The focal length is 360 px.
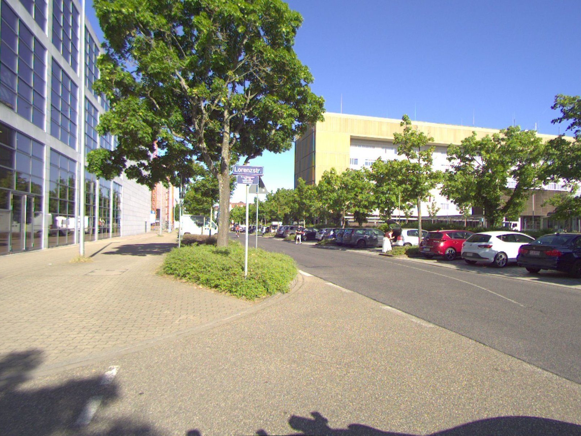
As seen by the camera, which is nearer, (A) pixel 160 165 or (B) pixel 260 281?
(B) pixel 260 281

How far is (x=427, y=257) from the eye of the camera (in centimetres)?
1803

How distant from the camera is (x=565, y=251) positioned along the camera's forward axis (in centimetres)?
1216

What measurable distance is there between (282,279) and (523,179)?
79.7ft

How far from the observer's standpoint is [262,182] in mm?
13993

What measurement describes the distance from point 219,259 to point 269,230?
47.8 m

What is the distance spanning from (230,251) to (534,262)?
1048 cm

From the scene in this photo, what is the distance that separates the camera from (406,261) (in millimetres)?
16076

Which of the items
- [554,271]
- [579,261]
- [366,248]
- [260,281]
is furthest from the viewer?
[366,248]

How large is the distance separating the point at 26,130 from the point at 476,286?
1941cm

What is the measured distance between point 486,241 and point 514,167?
1638cm

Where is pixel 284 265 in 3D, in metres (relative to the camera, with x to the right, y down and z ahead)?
(-0.16, 1.18, 9.20)

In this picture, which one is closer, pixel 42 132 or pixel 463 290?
pixel 463 290

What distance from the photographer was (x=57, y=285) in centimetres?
750

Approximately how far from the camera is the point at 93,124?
10.5 metres

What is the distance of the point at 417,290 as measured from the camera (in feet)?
27.9

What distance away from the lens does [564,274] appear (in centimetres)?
1216

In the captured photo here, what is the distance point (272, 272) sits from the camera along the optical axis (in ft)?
27.3

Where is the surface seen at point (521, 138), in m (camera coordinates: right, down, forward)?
(16.09, -5.30, 25.25)

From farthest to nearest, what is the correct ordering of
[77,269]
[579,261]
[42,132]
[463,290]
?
[42,132], [579,261], [77,269], [463,290]

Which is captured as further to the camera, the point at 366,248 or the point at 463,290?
the point at 366,248

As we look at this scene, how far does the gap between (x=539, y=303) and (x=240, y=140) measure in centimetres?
1254

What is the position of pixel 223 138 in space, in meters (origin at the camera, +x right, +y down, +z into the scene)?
(-2.44, -2.78, 12.93)
